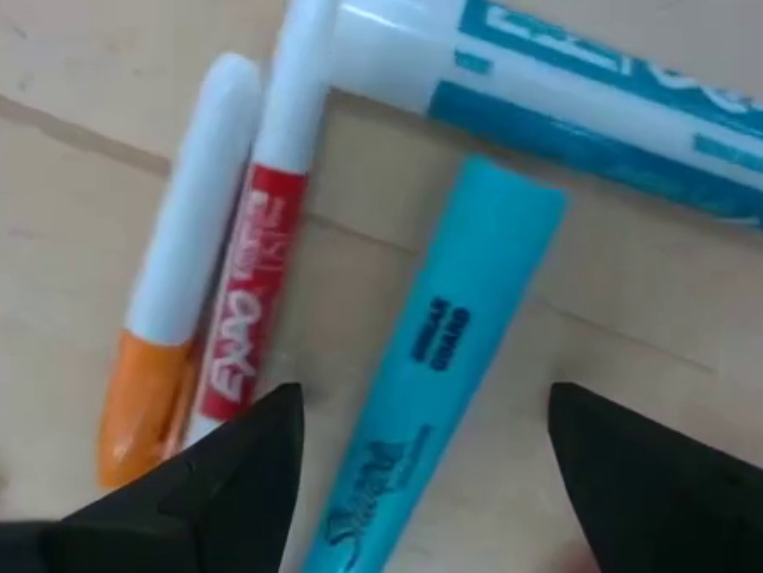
The location of the orange-capped marker at (171, 289): how do I move the teal highlighter at (414, 403) there, using the camera's left/right, up/down and forward/back? Use centimeters. Positive means right and up and forward.
=> [-4.3, +1.9, +0.4]
Considering only down and up in the image, which one backs the gripper off from the red-labelled marker at (255, 254)?
=> down
The teal highlighter at (414, 403) is the destination. Which way should the red-labelled marker at (255, 254) be pushed: left or right?
=> right
